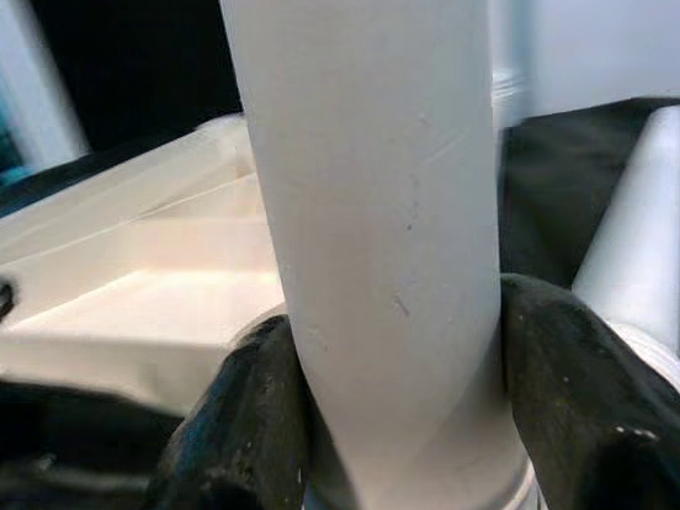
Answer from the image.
Along the viewing direction, how far away is the spot at pixel (x=336, y=265), in centimetres? A rough figure will do.
7 cm

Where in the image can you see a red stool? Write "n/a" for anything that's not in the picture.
n/a

Do you have the tall white plastic table leg in sight? True or false?
true

Measure how far the spot at pixel (x=279, y=256) and the spot at pixel (x=335, y=420) are from each other. Use centimetres. A rough figure will do.
3 cm

